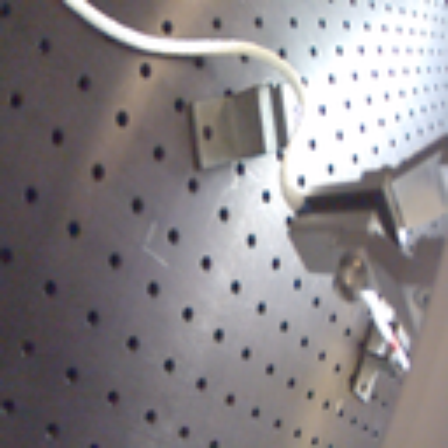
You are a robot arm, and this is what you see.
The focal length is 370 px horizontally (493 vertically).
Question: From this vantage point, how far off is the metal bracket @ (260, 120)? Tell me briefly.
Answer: 7.8 in or so.

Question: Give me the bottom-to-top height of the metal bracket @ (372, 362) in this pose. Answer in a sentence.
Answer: Its top is 0.7 in up.

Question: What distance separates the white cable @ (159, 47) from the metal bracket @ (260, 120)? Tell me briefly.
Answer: About 2.5 in apart.

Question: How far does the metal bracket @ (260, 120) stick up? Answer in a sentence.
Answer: It's 1.1 in tall.

